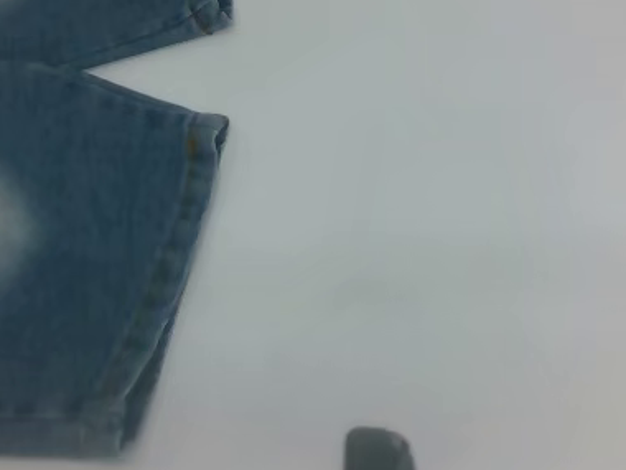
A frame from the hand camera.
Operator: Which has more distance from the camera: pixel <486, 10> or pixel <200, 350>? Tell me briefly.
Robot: Pixel <486, 10> lies farther out.
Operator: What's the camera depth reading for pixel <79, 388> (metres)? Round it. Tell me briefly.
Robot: I'd estimate 0.43 metres.
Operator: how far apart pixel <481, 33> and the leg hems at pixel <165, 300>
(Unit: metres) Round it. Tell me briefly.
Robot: About 0.23 metres, straight-line.
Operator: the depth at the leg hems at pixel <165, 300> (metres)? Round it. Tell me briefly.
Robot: The leg hems at pixel <165, 300> sits about 0.45 metres away.
